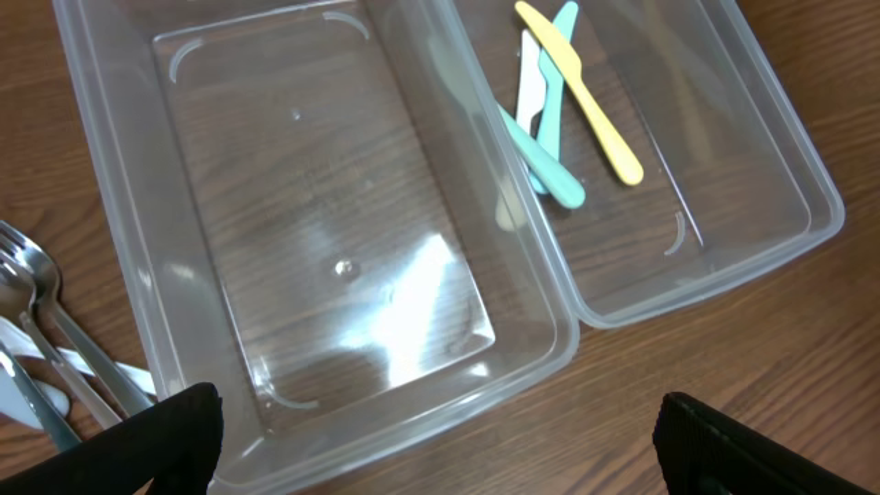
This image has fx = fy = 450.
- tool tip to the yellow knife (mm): 304
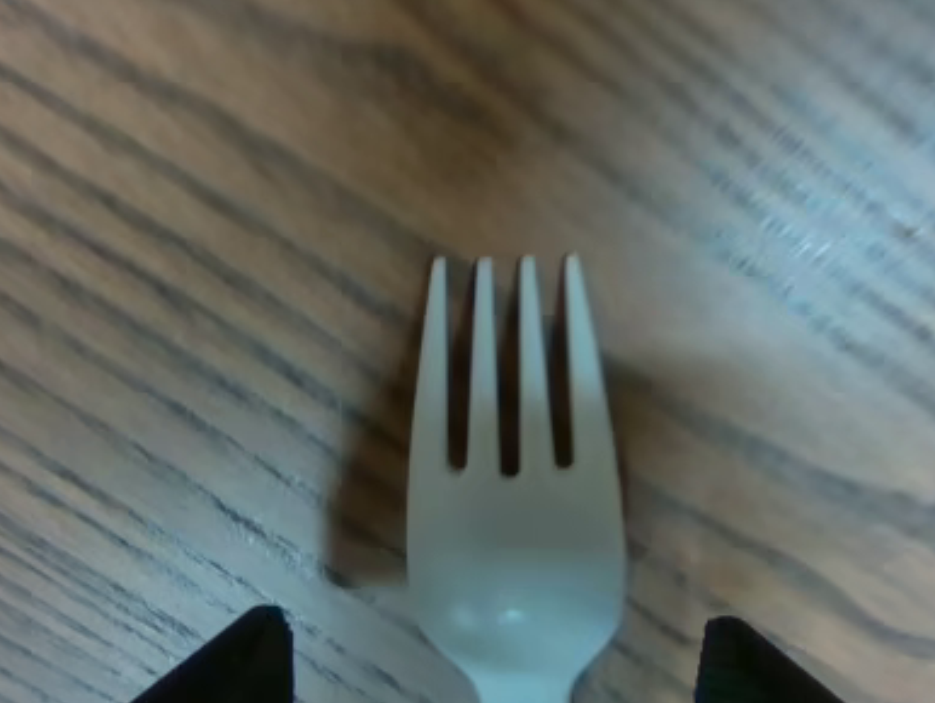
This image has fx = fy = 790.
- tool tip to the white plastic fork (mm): 13
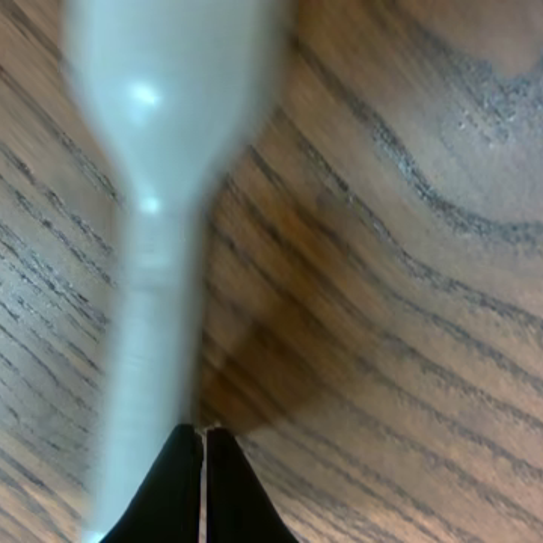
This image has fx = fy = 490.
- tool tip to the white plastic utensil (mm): 70
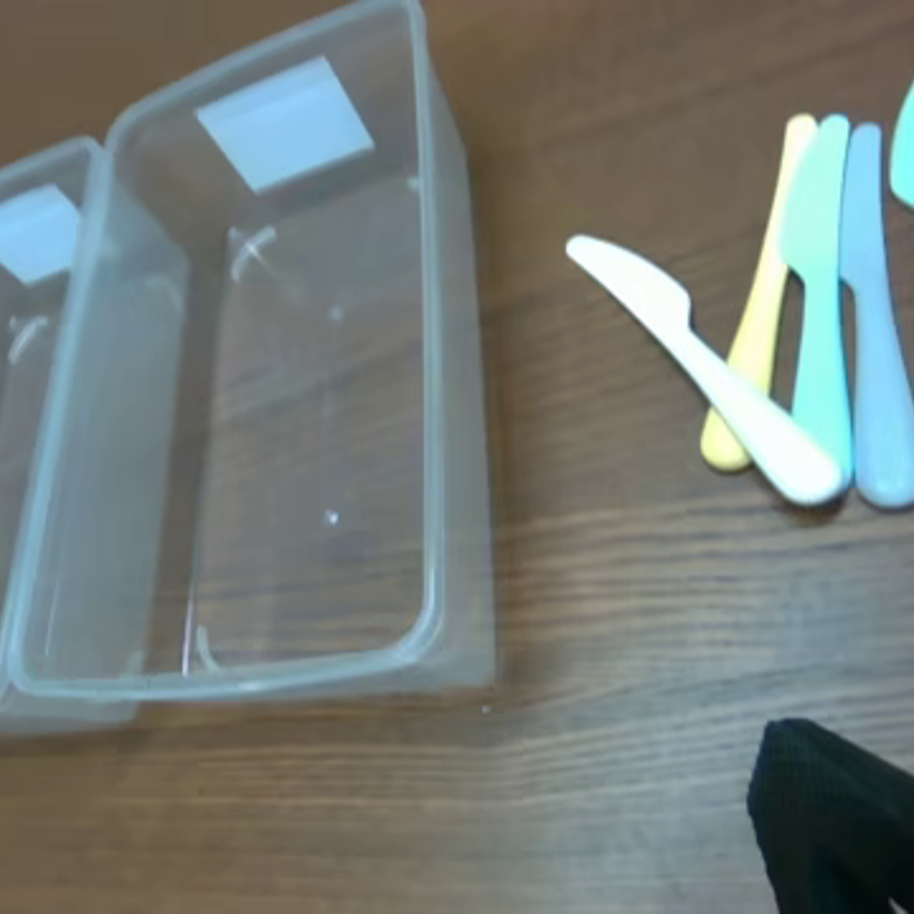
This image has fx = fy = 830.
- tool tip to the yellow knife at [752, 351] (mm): 300
